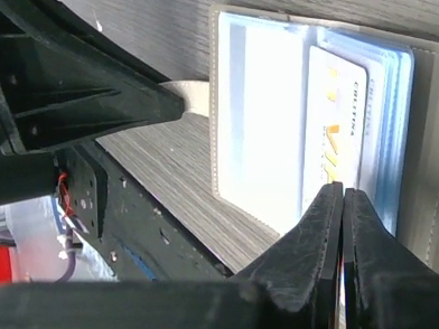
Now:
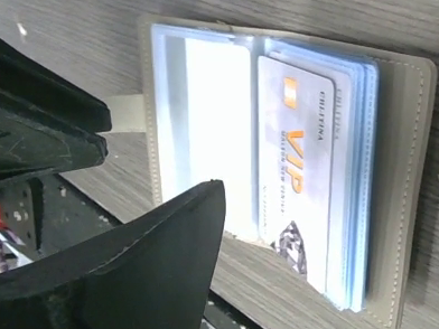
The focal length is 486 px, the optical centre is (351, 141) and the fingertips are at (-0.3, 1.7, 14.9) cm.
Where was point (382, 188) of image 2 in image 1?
[414, 187]
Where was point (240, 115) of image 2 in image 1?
[287, 106]
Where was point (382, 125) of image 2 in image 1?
[419, 120]
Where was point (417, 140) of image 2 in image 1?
out of view
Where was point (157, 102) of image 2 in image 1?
[220, 88]
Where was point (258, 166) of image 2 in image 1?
[303, 159]
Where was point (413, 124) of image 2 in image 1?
out of view
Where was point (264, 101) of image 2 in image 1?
[311, 90]
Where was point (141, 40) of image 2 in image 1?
[208, 30]
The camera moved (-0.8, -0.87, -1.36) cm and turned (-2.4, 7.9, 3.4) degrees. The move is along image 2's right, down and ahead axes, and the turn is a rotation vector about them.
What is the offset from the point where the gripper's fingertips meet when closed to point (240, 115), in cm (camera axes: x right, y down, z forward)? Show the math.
In image 1: (287, 106)
Lens distortion: small
Corrected for the turn = (287, 106) rotated by (2.4, -7.9, -3.4) degrees = (214, 90)
Shift in x = 214 - 240 = -26 px
Pixels from centre = 214 - 351 = -137 px
Depth = (focal length × move right - pixels from centre × move ahead) / shift = (486 × (-0.8) - (-137) × (-1.36)) / (-26) = (-388.8 - 186.32) / (-26) = -575.12 / (-26) = 22.1 cm
Right of the camera = (x - centre x) × depth / focal length = (240 - 351) × 22.1 / 486 = -5.0 cm
Down from the camera = (y - centre y) × depth / focal length = (115 - 141) × 22.1 / 486 = -1.2 cm
Offset = (right, down, depth) - fingertips = (-5.0, -1.2, 22.1) - (-0.3, 1.7, 14.9) = (-4.7, -2.9, 7.2) cm
Between the fingers? no
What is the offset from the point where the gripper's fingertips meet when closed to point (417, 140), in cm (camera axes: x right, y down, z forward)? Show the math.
In image 1: out of view, so can't triangulate
Depth by eye ≈ 16.8 cm
Right of the camera = (x - centre x) × depth / focal length = (417 - 351) × 16.8 / 486 = 2.3 cm
Down from the camera = (y - centre y) × depth / focal length = (140 - 141) × 16.8 / 486 = 0.0 cm
Offset = (right, down, depth) - fingertips = (2.3, 0.0, 16.8) - (-0.3, 1.7, 14.9) = (2.6, -1.7, 1.9) cm
Between the fingers? no
